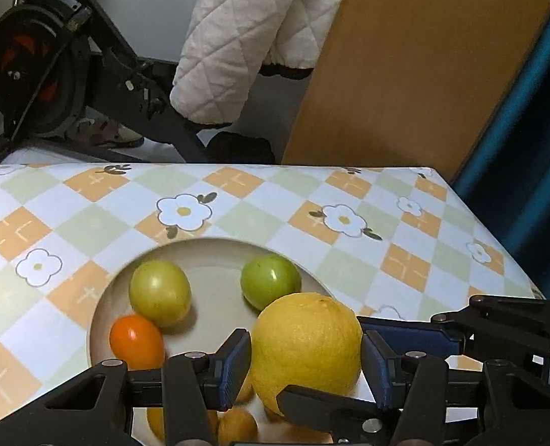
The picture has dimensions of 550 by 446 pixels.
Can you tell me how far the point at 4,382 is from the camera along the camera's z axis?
19.9cm

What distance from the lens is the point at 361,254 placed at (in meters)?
0.400

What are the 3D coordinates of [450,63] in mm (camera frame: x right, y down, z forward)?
(280, -267, 526)

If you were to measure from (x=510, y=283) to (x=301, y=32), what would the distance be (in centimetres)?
60.5

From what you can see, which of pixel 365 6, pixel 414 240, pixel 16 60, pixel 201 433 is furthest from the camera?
pixel 16 60

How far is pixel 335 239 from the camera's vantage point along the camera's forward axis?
0.409m

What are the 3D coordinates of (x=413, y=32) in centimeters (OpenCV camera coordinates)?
(20.9, -30.3, 50.9)

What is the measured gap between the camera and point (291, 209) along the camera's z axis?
43.0 cm

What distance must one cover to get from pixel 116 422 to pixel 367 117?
625 millimetres

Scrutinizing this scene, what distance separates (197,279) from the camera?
308mm

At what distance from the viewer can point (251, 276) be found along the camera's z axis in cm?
29.0

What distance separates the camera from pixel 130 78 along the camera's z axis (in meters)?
0.765

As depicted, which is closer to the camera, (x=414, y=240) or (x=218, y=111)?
(x=414, y=240)

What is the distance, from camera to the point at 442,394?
78 mm

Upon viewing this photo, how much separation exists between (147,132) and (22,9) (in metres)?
0.603

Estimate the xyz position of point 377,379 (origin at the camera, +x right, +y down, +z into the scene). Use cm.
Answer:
(3.4, 5.2, 11.4)

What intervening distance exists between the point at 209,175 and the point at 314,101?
10.80 inches

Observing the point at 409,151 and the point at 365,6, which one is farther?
the point at 409,151

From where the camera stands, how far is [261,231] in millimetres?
389

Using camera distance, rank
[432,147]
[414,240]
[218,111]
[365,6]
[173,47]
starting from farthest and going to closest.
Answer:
[173,47] > [218,111] > [432,147] > [365,6] > [414,240]

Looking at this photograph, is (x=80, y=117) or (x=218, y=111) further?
(x=80, y=117)

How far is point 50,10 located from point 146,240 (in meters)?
0.959

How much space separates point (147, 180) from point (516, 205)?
22.85 inches
